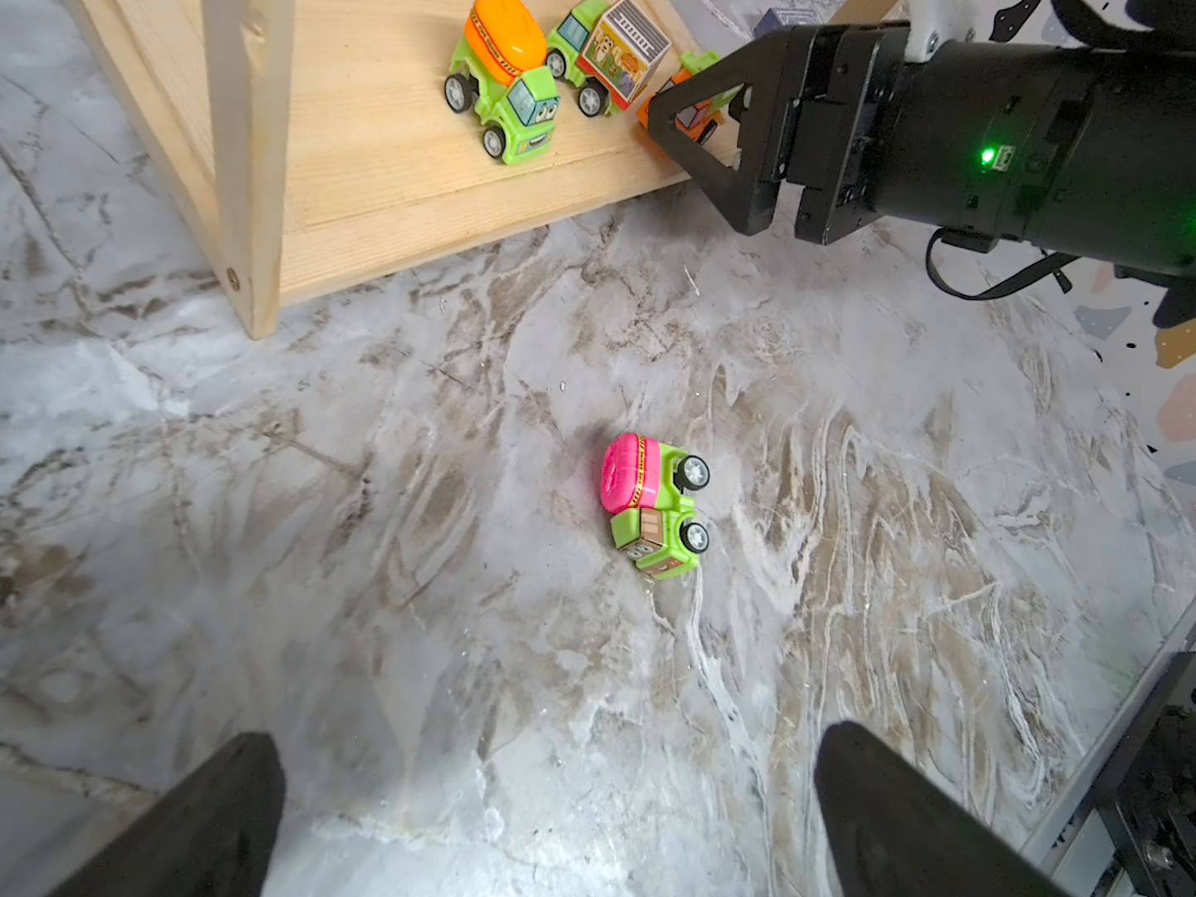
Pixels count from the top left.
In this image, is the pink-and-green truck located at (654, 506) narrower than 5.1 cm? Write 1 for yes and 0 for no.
1
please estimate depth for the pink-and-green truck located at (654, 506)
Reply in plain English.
It's 21.1 cm away.
